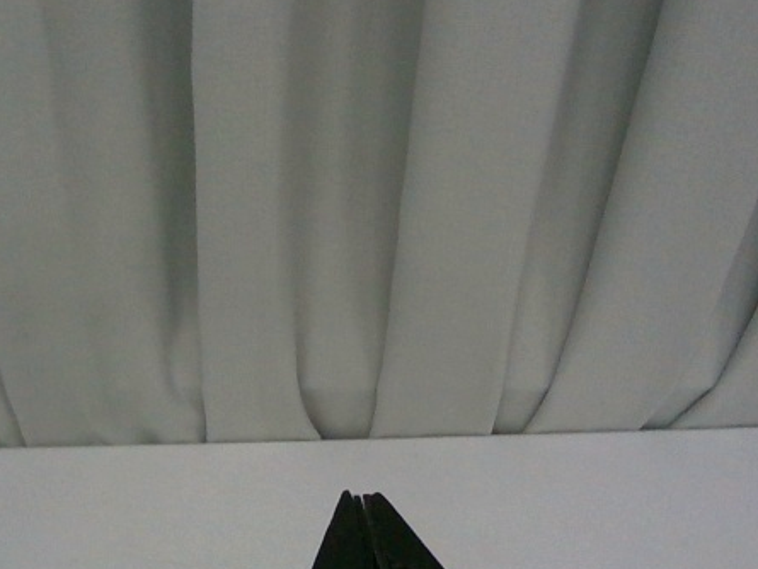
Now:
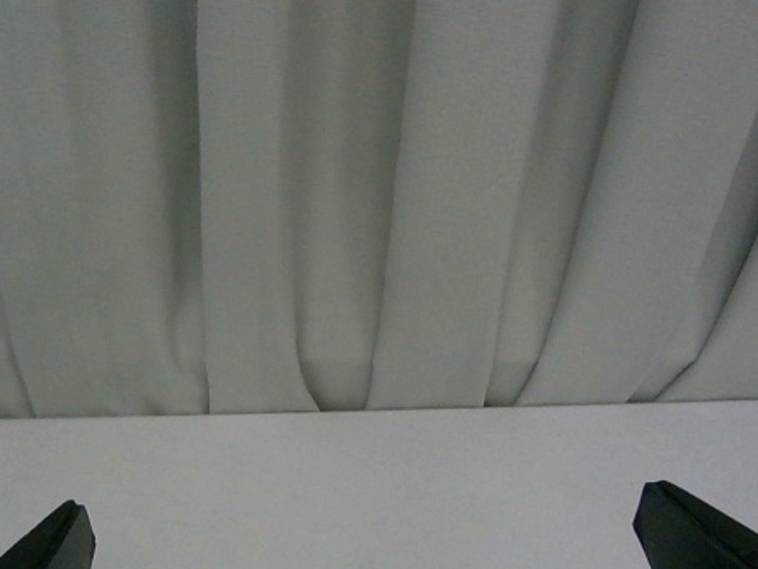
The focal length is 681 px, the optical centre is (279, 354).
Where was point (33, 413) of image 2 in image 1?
[23, 442]
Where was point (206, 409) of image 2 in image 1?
[204, 438]
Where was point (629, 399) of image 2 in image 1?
[643, 426]
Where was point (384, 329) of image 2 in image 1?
[389, 356]
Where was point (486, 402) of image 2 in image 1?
[494, 430]
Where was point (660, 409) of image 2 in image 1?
[674, 437]
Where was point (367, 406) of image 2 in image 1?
[370, 434]
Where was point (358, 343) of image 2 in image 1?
[362, 369]
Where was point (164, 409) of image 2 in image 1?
[159, 437]
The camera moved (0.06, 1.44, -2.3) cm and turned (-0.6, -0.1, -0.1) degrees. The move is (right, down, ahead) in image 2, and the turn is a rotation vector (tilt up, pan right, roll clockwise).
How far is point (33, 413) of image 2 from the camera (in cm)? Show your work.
Same point in image 1: (23, 442)
Lens distortion: small
Without the rotation = (23, 442) rotated by (0.6, 0.1, 0.1) degrees = (25, 434)
Parallax in y = 434 - 413 = 21 px
Pixels from centre = 434 - 354 = 80 px
Depth = (focal length · move down - pixels from centre · move ahead) / parallax = (681 · 1.44 - 80 · (-2.3)) / 21 = (980.64 - (-184)) / 21 = 1164.64 / 21 = 55.5 cm
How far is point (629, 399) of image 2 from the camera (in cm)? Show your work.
Same point in image 1: (643, 426)
Lens distortion: small
Without the rotation = (643, 426) rotated by (0.6, 0.1, 0.1) degrees = (644, 419)
Parallax in y = 419 - 399 = 20 px
Pixels from centre = 419 - 354 = 65 px
Depth = (focal length · move down - pixels from centre · move ahead) / parallax = (681 · 1.44 - 65 · (-2.3)) / 20 = (980.64 - (-149.5)) / 20 = 1130.14 / 20 = 56.5 cm
